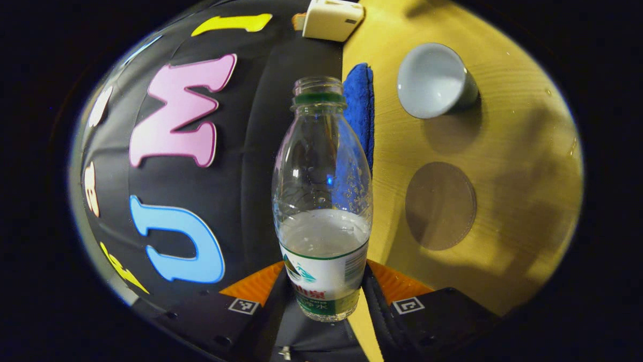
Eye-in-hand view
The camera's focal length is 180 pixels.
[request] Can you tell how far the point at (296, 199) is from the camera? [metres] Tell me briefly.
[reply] The distance from the camera to the point at (296, 199) is 0.083 metres.
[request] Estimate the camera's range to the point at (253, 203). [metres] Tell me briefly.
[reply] The camera sees the point at (253, 203) at a depth of 0.398 metres.
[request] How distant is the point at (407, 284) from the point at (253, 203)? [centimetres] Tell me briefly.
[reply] The estimated distance from the point at (407, 284) to the point at (253, 203) is 38.9 centimetres.
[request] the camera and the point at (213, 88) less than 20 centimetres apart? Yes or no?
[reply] No.
